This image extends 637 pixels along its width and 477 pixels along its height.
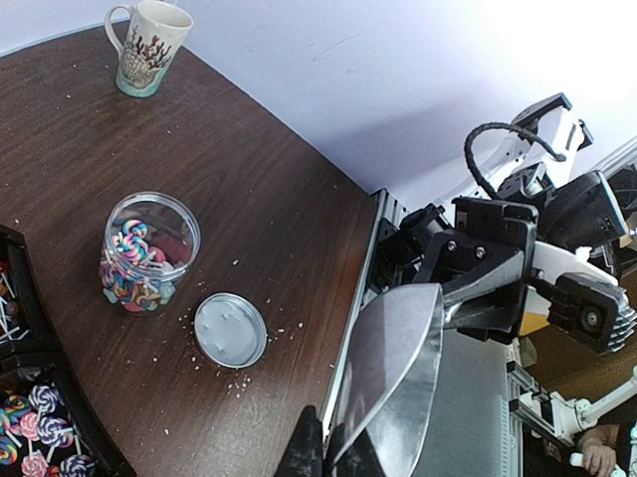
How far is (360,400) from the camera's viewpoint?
0.273 feet

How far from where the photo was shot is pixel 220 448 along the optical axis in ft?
0.92

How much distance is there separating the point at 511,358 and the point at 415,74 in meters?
0.73

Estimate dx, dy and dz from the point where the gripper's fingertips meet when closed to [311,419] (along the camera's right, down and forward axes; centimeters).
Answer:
(-0.5, -0.7, -1.1)

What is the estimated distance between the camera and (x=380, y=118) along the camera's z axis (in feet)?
2.21

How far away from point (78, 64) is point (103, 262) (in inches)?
15.52

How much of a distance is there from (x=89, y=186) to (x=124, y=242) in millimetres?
128

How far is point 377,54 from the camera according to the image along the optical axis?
58.7cm

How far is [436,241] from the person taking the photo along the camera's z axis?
8.37 inches

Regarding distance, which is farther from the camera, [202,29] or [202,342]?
[202,29]

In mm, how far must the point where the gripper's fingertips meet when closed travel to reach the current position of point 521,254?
152

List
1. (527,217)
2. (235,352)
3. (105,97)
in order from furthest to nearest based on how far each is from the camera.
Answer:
(105,97)
(235,352)
(527,217)

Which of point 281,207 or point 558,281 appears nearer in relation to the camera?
point 558,281

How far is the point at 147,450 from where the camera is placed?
23.7 cm

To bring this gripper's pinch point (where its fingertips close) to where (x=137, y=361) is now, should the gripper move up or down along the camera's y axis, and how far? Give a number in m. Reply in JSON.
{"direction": "down", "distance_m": 0.056}

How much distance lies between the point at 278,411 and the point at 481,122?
64.7 cm

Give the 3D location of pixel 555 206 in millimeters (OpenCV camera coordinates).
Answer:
(188, -35, 230)

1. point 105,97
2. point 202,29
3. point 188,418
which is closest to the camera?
point 188,418

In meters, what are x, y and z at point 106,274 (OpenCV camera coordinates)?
(-0.203, 0.024, 0.263)

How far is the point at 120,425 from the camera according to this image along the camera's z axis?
234 millimetres

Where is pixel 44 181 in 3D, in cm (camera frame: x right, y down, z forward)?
(-32.7, -7.8, 28.7)

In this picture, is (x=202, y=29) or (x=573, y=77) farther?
(x=202, y=29)

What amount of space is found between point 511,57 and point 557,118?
9.92 inches

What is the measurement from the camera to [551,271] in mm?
189

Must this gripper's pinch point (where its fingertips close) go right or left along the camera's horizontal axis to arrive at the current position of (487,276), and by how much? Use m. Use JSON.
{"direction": "right", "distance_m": 0.088}

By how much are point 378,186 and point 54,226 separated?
26.10 inches

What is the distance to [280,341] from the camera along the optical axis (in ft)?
1.30
